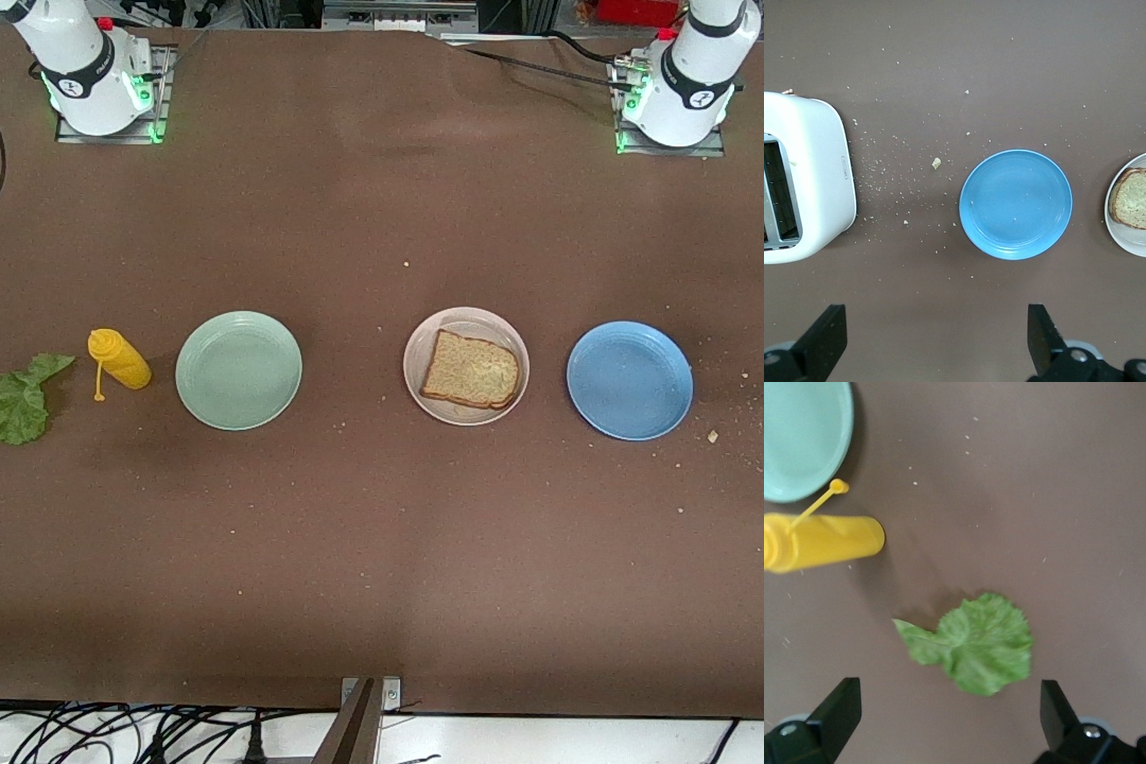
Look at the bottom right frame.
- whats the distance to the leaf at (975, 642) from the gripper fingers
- Something like 19.4 centimeters.
